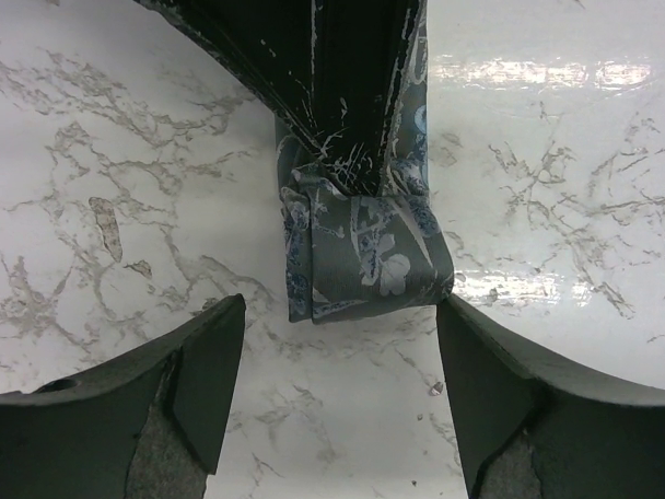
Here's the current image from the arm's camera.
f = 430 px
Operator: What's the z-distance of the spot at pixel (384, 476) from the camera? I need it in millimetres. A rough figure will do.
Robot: 182
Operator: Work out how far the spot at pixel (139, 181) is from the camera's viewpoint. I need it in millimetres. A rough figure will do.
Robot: 170
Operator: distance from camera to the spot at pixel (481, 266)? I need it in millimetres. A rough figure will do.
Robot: 165
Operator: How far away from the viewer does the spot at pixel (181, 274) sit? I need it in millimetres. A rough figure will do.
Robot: 174
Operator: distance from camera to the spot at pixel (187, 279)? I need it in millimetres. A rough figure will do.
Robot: 175
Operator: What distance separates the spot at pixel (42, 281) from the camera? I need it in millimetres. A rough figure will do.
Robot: 180
